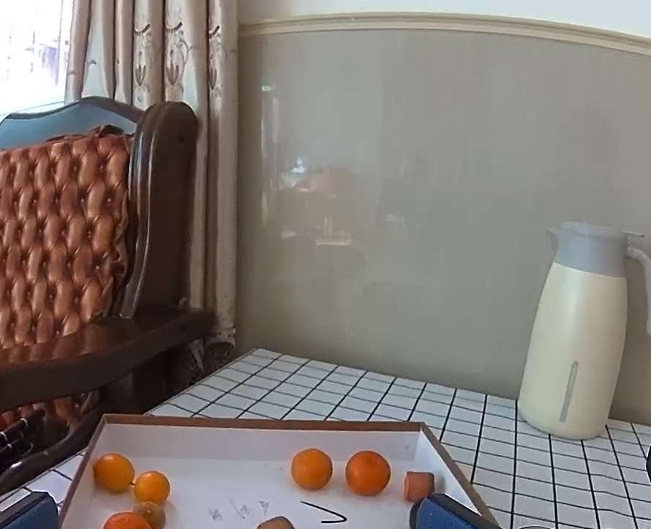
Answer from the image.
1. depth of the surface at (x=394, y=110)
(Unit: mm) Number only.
830
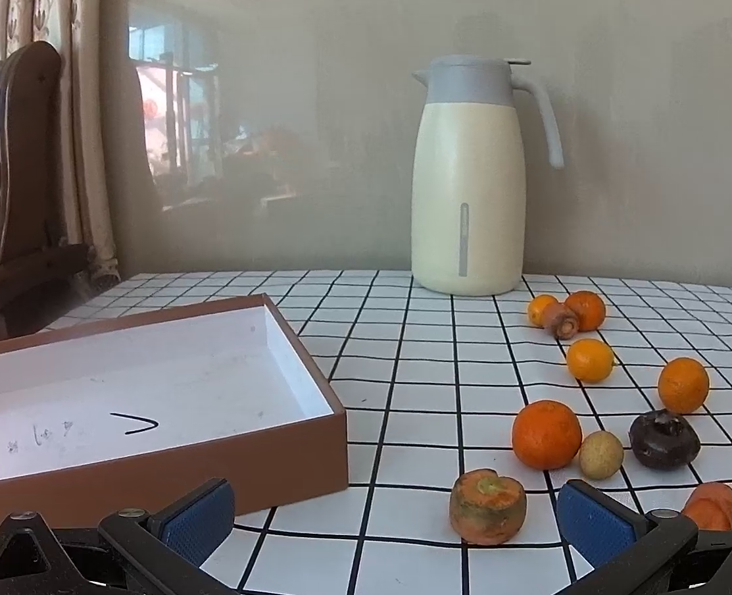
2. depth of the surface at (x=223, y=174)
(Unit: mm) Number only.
693
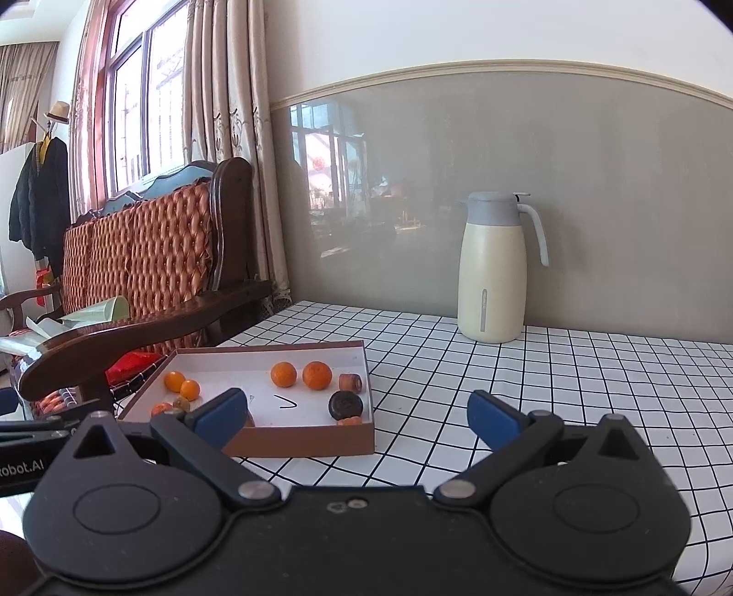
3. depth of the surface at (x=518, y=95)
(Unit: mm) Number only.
547
